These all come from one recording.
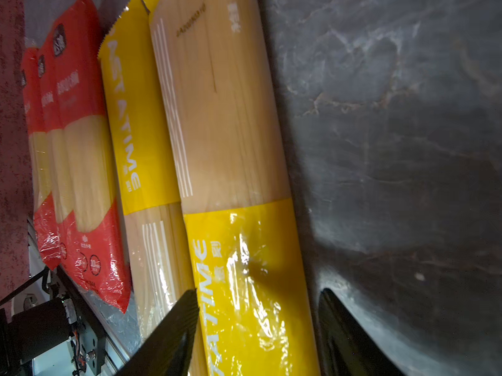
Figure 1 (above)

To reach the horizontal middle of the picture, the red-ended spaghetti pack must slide right.
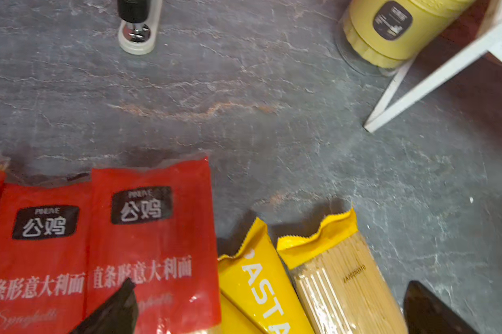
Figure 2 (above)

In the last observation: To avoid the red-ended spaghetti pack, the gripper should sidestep right.
